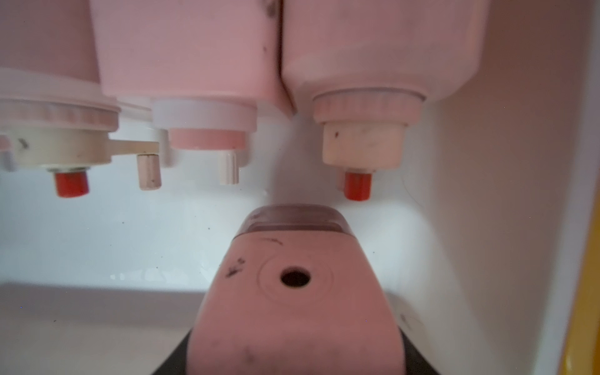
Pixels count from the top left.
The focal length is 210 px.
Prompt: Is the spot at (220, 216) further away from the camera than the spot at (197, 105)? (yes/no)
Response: yes

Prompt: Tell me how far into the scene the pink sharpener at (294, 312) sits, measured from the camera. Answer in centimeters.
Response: about 5.5 centimetres

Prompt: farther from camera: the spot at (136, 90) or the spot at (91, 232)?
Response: the spot at (91, 232)

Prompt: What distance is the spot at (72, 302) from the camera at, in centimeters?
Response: about 16.4 centimetres

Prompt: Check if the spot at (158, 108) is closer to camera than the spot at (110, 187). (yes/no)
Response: yes

